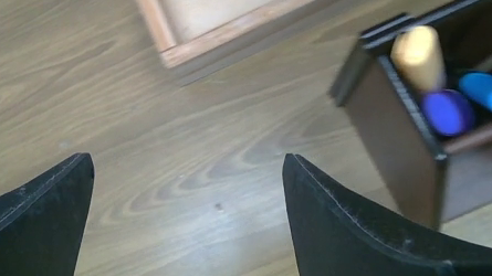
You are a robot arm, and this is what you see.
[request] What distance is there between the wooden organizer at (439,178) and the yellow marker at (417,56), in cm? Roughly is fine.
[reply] 7cm.
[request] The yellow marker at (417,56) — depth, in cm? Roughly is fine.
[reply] 23cm.
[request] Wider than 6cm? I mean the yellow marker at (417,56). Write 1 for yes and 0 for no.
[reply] 0
